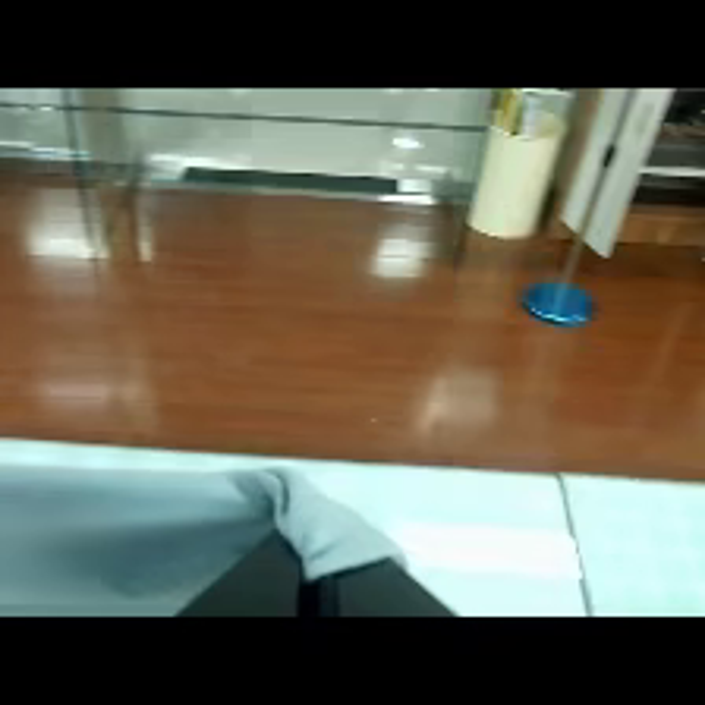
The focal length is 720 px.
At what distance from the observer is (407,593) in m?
0.145
